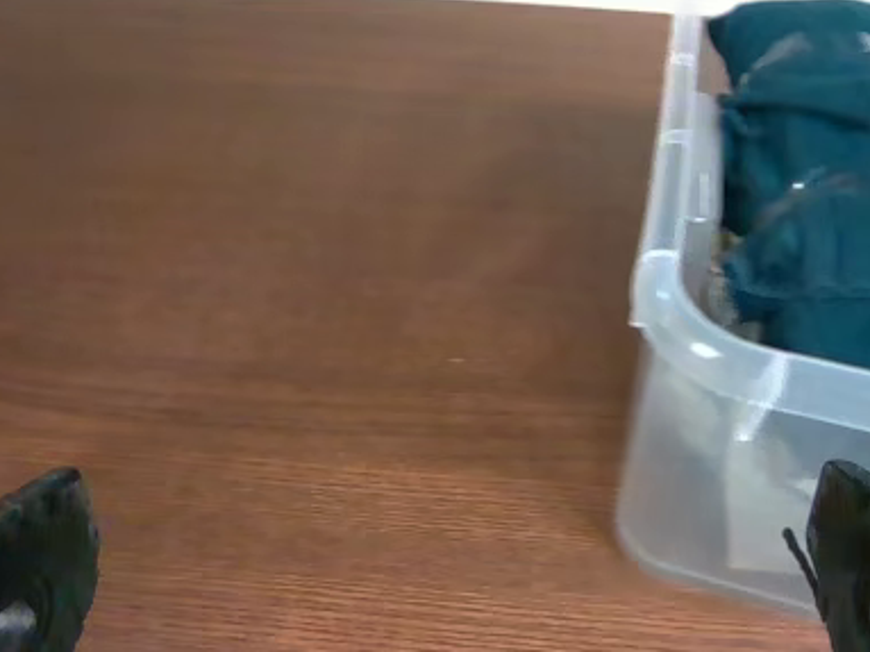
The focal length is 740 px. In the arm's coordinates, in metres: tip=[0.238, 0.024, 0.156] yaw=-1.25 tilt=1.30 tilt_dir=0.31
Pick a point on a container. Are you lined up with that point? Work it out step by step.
Container: pixel (753, 412)
Where the gripper would land if lowered vertically: below the picture
Gap right in the picture ≈ 0.070 m
Gap up in the picture ≈ 0.054 m
Picture right, in the arm's axes = (cos(yaw), sin(yaw)) = (cos(-1.25), sin(-1.25)) = (0.315, -0.949)
Picture up, in the arm's axes = (-sin(yaw), cos(yaw)) = (0.949, 0.315)
Move = gap right * picture right + gap up * picture up = 0.070 * (0.315, -0.949) + 0.054 * (0.949, 0.315) = (0.073, -0.049) m
Goal = tip + move = (0.238, 0.024) + (0.073, -0.049) = (0.311, -0.025) m
Distance to move = sqrt(0.073^2 + (-0.049)^2) = 0.088 m
Lined up (within 0.02 m)? 0.088 >= 0.02, so no
